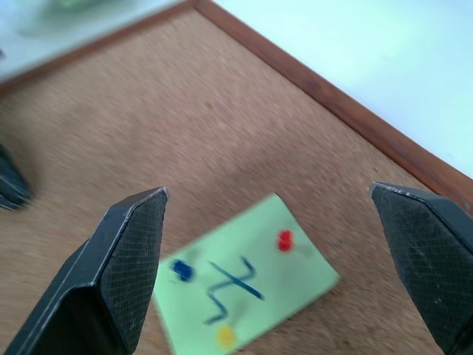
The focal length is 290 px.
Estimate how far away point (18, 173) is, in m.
0.17
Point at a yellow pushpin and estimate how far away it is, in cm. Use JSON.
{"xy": [225, 334], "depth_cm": 12.4}
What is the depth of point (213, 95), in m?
0.20
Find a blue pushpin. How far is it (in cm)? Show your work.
Position in the image: (181, 268)
Edges: (173, 264), (191, 277)
Size in pixels = √((191 − 173)² + (277 − 264)²) = 22 px
Actual size ≈ 1.1 cm
Depth = focal length × actual size / size in pixels = 290 × 1.1 / 22 = 14.5 cm
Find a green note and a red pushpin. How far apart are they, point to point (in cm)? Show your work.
Green note: at (293, 277), depth ≈ 13.4 cm
Red pushpin: at (284, 242), depth ≈ 14.2 cm
Gap across the image ≈ 1.5 cm
Depth gap = 14.2 − 13.4 = 0.8 cm
Total distance = √(gap across the image² + depth gap²) = √(1.5² + 0.8²) = 1.7 cm
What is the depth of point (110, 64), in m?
0.23
